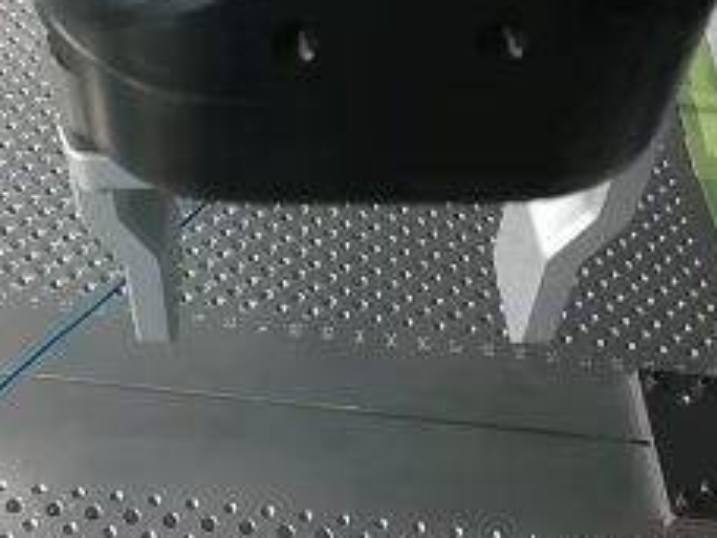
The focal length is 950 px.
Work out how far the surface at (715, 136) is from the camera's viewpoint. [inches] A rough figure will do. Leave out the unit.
31
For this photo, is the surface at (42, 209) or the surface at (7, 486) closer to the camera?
surface at (7, 486)
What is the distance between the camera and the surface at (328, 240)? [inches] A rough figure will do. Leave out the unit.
25
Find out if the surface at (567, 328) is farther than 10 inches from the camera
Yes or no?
yes
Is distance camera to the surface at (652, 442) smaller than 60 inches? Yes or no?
yes
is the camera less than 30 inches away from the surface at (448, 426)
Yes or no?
yes
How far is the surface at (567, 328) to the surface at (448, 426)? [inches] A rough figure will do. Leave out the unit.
5
